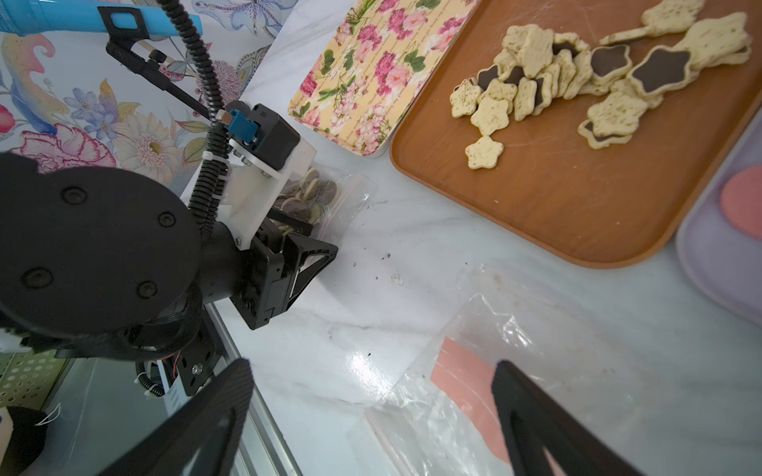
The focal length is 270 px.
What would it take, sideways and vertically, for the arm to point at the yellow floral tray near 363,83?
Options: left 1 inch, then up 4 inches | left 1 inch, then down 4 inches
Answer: left 1 inch, then up 4 inches
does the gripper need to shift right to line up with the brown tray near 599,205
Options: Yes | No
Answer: Yes
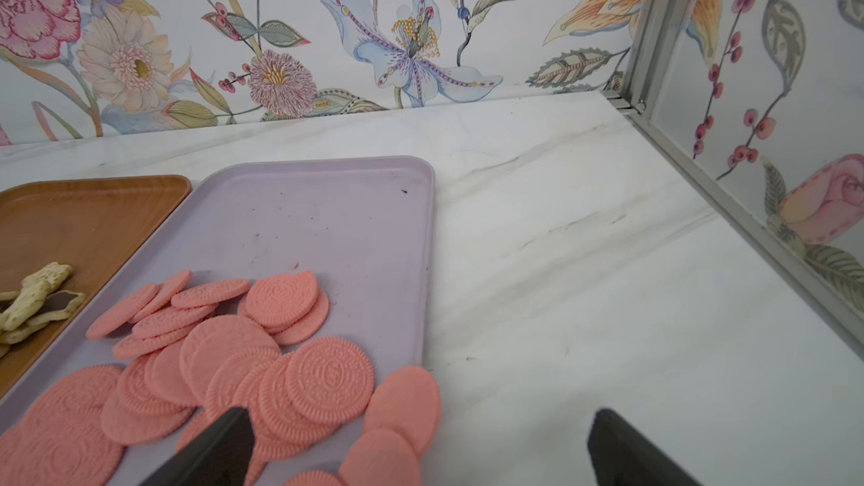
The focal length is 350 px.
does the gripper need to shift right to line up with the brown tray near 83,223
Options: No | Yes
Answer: No
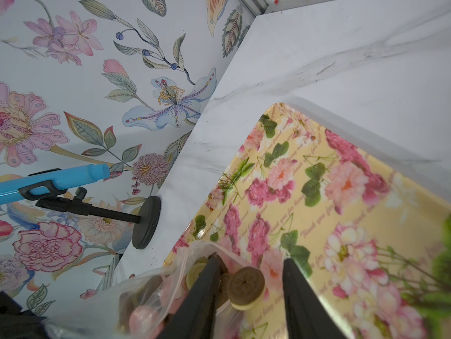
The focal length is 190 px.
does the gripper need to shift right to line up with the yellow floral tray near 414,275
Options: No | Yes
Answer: Yes
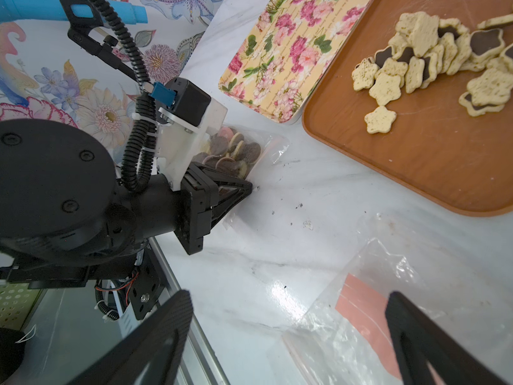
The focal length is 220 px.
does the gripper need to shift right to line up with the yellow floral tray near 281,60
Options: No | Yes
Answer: No
